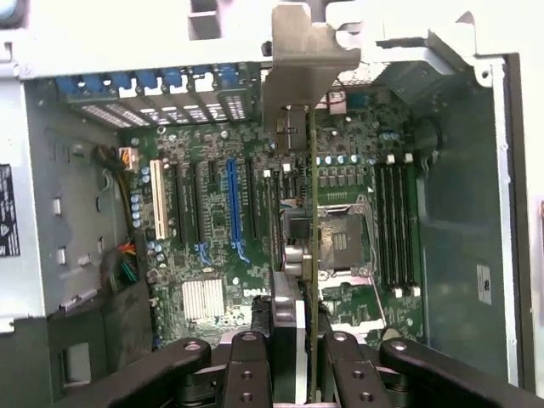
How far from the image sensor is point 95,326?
10.05 inches

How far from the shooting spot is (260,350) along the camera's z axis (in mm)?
100

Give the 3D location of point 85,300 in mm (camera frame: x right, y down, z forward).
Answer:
(-154, 77, 275)

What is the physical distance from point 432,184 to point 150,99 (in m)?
0.286

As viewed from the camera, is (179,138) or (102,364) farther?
(179,138)

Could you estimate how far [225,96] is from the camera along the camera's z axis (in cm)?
28.0

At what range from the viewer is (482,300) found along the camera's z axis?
0.875 ft

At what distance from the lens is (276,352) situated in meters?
0.113

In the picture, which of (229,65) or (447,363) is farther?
(229,65)

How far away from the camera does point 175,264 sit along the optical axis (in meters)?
0.375

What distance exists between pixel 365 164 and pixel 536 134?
0.168 meters

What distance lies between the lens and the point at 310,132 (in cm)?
12.4

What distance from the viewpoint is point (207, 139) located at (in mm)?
373

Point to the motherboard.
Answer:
(204,220)

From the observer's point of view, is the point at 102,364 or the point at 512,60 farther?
the point at 102,364

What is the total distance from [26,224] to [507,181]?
336 mm

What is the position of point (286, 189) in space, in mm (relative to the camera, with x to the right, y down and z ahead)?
(17, -21, 373)

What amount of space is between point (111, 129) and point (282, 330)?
32.0 centimetres
